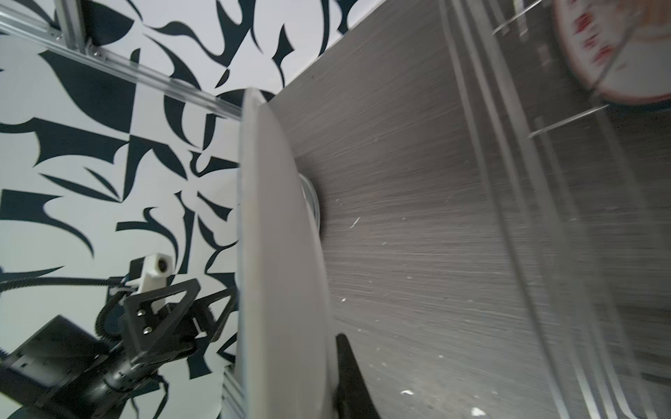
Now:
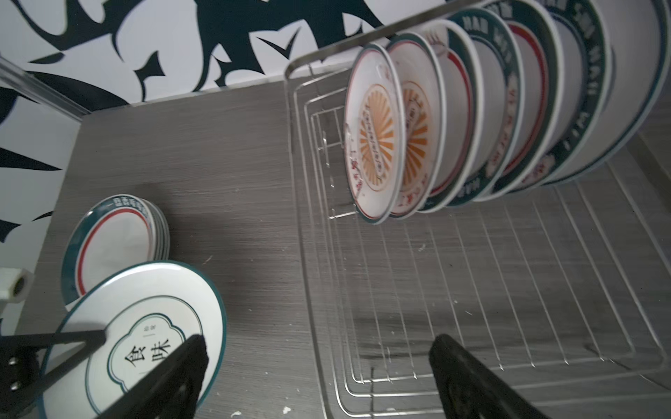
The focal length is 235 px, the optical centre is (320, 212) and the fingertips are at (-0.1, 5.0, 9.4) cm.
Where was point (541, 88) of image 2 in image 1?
out of view
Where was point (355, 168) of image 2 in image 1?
[587, 28]
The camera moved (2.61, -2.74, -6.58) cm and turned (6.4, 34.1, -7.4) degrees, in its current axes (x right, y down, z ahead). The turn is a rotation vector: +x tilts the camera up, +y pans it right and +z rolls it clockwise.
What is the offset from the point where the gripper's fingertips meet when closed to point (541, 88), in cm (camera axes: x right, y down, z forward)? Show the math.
Match in image 1: out of view, so can't triangulate
Depth by eye ≈ 17.8 cm
Right of the camera ≈ 16.9 cm
Down from the camera ≈ -8.8 cm
Offset = (right, down, depth) − fingertips = (16.9, -8.8, 17.8) − (-0.1, 5.0, 9.4) = (17.0, -13.8, 8.4) cm
Between the fingers? no
